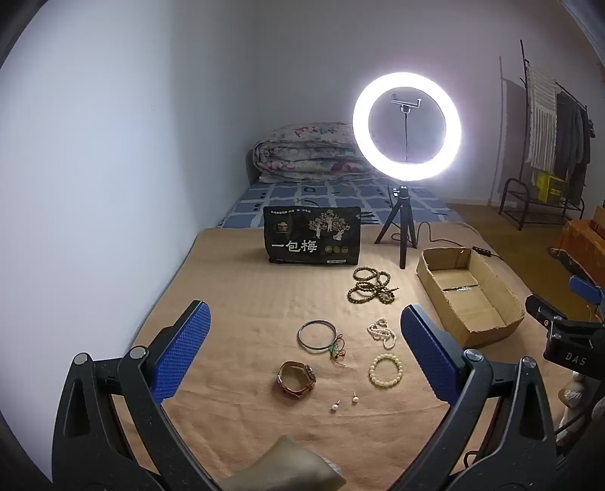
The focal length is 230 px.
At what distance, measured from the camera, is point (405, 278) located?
51.9cm

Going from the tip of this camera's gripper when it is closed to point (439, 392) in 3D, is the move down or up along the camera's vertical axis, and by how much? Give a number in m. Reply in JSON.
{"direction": "down", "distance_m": 0.024}

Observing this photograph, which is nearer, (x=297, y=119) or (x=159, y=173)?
(x=159, y=173)

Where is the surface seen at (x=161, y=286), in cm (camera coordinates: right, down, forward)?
(-36.3, 12.4, 50.5)

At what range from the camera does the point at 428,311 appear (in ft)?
1.371

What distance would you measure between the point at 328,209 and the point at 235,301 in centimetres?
29.6

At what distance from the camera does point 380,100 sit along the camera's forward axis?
438mm

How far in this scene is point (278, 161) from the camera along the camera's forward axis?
1242 millimetres

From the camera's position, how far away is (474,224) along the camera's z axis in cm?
146.9

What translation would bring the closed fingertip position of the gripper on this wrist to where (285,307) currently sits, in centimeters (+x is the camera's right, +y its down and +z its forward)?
(-3.6, 10.7, 33.1)

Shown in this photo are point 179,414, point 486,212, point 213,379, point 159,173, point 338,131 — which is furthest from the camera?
point 486,212

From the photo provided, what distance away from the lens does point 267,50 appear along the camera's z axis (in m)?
1.263

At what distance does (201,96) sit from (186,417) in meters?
0.901

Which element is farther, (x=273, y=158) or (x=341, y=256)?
(x=273, y=158)

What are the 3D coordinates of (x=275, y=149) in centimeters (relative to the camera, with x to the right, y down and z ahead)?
(-15.6, -48.9, 120.8)

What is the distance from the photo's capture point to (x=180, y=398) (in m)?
0.270

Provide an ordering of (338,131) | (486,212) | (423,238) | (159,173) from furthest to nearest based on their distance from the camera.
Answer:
(486,212)
(338,131)
(423,238)
(159,173)

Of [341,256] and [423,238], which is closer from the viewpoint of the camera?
[341,256]

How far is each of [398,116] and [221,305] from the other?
174.1cm

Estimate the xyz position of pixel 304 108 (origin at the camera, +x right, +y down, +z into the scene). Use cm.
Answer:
(0.5, -94.2, 150.5)

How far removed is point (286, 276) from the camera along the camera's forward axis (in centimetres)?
55.3

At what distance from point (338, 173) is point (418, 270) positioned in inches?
35.44

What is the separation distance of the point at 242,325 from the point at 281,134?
107.2 cm

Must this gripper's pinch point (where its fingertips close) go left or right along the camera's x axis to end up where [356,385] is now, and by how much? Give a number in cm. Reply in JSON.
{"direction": "right", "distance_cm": 8.2}

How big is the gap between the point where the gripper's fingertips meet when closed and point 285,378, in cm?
27.0

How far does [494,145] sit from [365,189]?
1.630m

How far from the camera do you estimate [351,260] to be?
573 millimetres
